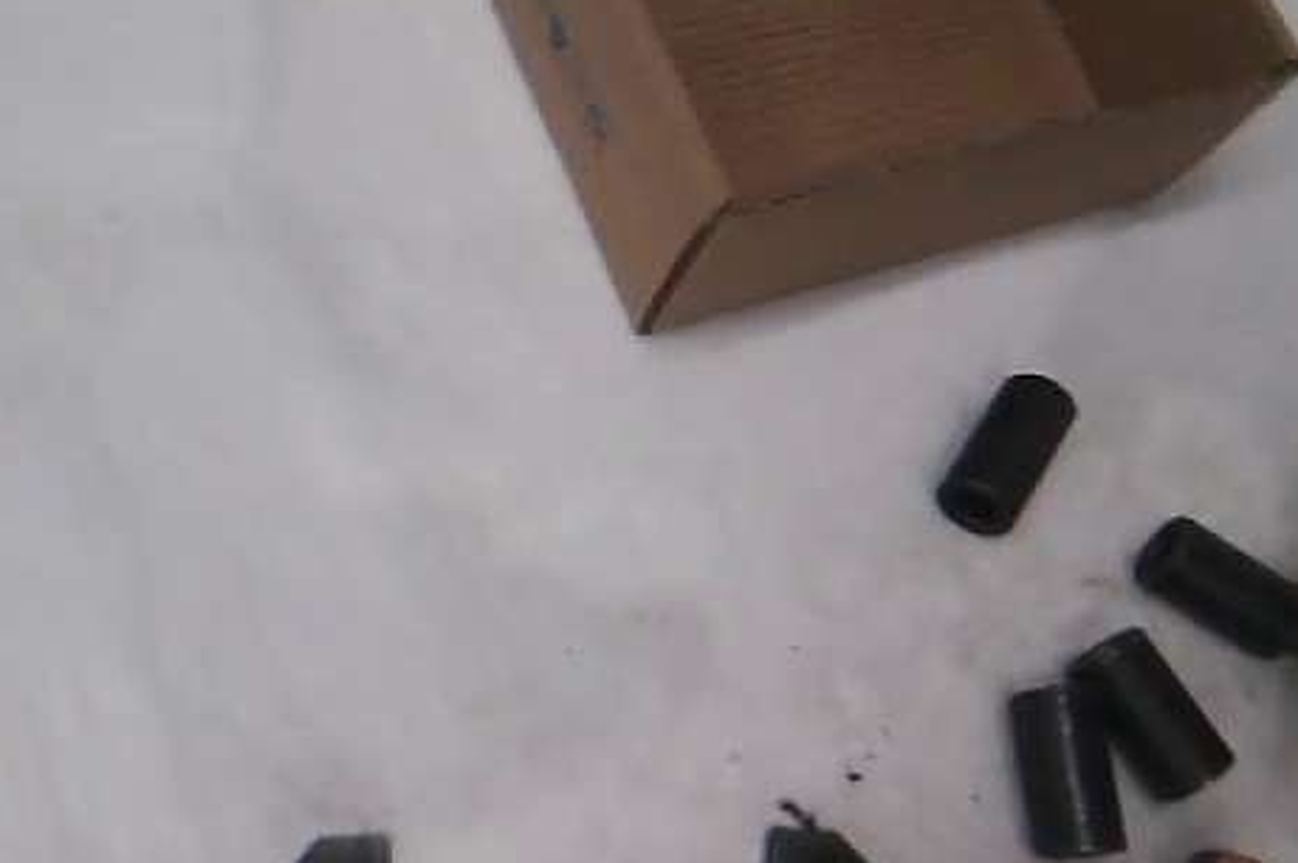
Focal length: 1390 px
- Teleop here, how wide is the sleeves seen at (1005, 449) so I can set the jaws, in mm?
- 18 millimetres
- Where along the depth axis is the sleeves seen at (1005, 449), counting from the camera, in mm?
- 300 millimetres
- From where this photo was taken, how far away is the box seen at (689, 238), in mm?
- 270 millimetres
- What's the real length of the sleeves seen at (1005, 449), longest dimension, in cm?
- 3.8 centimetres
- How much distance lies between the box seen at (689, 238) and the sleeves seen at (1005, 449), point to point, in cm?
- 8.6 centimetres
